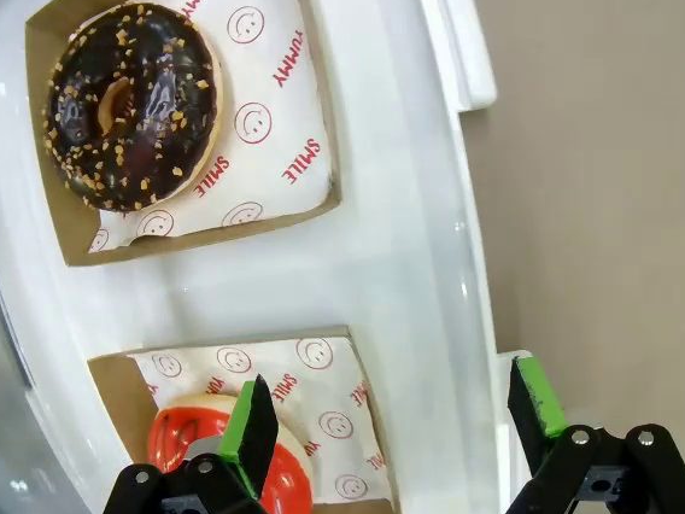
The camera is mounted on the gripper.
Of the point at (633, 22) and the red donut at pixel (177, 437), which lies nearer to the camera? point at (633, 22)
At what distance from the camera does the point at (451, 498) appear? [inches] 7.9
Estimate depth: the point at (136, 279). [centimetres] 21.0
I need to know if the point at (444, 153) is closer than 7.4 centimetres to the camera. no
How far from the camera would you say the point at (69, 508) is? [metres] 0.271
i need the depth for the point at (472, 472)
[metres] 0.194
